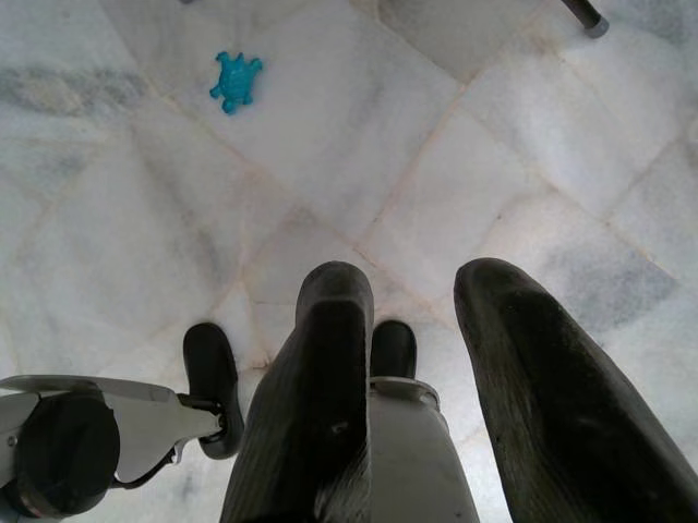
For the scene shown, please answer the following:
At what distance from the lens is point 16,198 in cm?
67.7

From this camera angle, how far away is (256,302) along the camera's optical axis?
64.8cm

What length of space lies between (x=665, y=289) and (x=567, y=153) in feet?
0.77

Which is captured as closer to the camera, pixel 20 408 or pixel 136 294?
pixel 20 408

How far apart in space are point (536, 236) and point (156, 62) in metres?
0.62

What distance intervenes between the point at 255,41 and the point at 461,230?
0.42m

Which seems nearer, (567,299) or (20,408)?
(20,408)

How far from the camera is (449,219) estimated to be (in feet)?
2.08

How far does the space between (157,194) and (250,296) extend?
0.21 metres

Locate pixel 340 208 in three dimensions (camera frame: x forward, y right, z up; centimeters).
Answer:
(64.1, -1.3, 7.2)

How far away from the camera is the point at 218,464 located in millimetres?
652

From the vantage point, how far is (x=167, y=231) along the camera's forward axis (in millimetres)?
659

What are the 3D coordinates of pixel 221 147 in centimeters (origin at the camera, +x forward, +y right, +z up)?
(65.5, -19.1, 16.5)

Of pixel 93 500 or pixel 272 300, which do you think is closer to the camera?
pixel 93 500

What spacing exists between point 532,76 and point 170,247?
588mm

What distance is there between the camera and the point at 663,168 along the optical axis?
621 millimetres

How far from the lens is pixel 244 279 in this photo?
0.65 metres

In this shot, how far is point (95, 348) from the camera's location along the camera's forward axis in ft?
2.18

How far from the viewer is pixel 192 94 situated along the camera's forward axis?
663mm

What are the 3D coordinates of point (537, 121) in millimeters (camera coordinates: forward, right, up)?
(632, 269, 197)

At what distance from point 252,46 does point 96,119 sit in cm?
26.6
